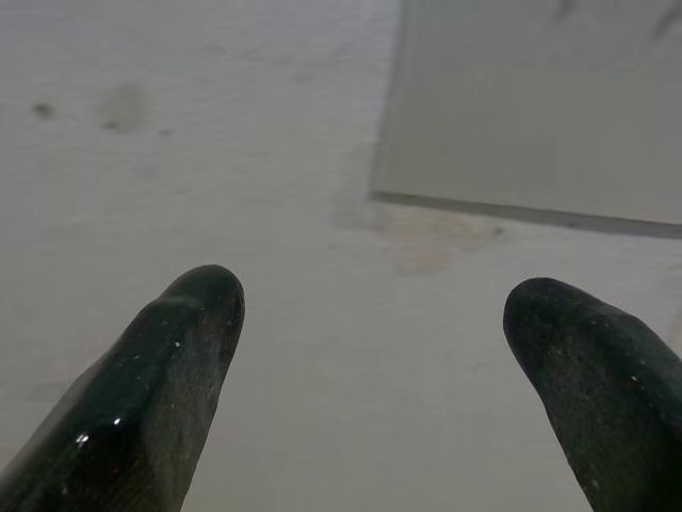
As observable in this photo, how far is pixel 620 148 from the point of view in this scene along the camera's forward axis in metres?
0.273

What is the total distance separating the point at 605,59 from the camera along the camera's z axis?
0.816ft

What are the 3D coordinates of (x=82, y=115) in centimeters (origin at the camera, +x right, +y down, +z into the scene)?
(-13.5, -7.1, 22.1)

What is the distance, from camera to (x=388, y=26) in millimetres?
227

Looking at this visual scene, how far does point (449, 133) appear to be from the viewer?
0.253 m

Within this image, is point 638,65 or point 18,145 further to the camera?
point 638,65

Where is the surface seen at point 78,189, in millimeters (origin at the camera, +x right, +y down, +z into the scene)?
(-145, -35, 234)

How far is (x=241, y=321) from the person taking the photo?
101 millimetres

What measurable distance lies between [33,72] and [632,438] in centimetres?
27.1

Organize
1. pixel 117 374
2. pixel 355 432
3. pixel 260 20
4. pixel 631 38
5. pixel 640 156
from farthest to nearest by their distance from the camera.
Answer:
pixel 355 432 → pixel 640 156 → pixel 631 38 → pixel 260 20 → pixel 117 374

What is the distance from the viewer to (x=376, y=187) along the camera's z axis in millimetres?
260

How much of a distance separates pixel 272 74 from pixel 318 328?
160 mm

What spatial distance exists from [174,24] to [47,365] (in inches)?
8.66

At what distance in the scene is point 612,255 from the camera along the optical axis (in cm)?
30.6

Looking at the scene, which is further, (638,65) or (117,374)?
(638,65)

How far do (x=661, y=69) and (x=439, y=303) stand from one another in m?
0.195

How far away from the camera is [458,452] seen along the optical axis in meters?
0.360

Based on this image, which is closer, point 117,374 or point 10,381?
point 117,374

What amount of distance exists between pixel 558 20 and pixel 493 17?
3.8 centimetres

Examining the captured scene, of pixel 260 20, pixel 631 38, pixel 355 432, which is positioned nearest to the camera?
pixel 260 20

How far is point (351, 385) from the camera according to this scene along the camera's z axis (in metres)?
0.315

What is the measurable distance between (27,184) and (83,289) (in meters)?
0.066

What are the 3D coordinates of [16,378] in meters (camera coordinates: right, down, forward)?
(-0.208, 0.079, 0.271)
